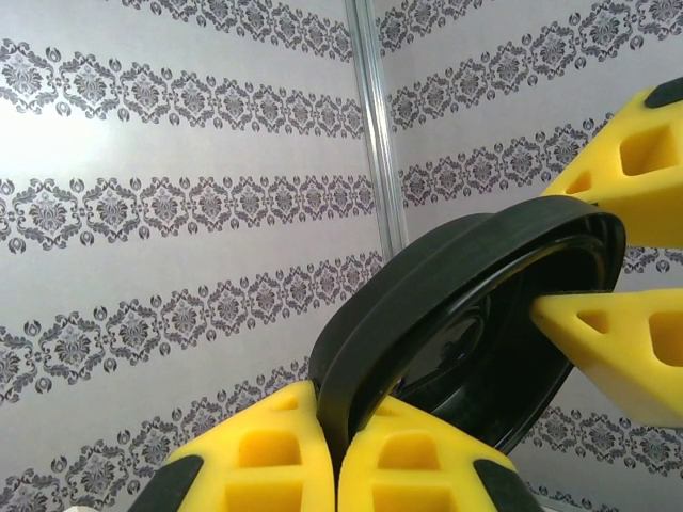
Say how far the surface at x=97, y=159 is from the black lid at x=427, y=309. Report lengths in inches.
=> 18.9 in
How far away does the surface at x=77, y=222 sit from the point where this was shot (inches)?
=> 16.9 in
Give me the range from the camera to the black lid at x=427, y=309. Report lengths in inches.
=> 2.6 in
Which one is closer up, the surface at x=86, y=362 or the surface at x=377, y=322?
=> The surface at x=377, y=322
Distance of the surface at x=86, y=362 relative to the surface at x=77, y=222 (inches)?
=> 5.6 in
